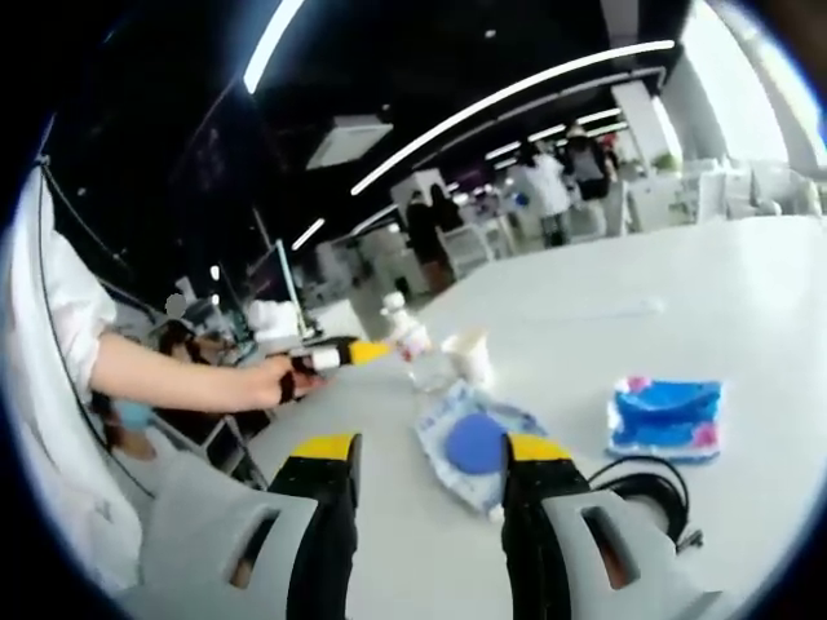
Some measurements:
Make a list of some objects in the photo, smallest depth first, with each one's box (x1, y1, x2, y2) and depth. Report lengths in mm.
blue and white packet: [415, 381, 548, 518], 225 mm
blue round lid: [445, 413, 505, 475], 292 mm
blue tissue pack: [415, 381, 547, 519], 318 mm
white paper cup: [441, 329, 494, 386], 383 mm
clear plastic bottle: [382, 292, 452, 393], 447 mm
white chair: [438, 225, 495, 280], 2870 mm
white chair: [481, 217, 514, 260], 3516 mm

